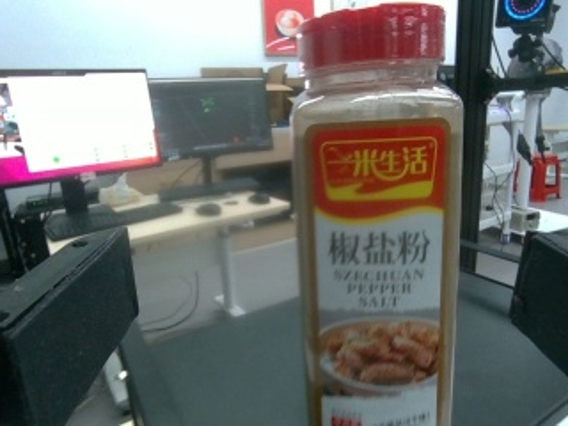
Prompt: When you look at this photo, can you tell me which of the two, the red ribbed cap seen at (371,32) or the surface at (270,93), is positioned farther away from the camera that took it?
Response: The surface at (270,93)

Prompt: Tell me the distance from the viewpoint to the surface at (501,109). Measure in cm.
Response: 252.8 cm

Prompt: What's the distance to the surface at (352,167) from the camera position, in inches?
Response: 6.0 in

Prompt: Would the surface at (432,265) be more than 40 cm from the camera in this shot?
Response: No

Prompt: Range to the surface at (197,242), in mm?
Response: 1766 mm

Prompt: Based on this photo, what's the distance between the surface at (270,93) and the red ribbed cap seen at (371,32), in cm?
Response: 277.5 cm

